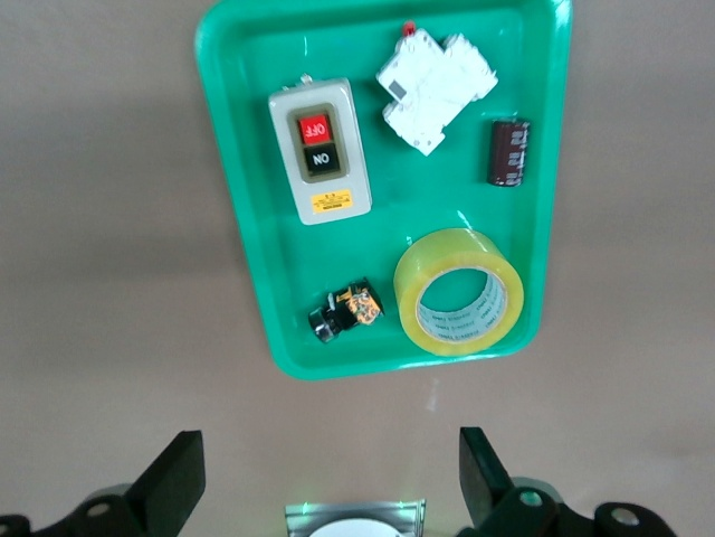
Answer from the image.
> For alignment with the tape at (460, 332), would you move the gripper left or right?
Right
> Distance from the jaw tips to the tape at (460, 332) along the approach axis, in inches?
9.9in
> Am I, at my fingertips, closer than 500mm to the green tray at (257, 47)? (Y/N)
Y
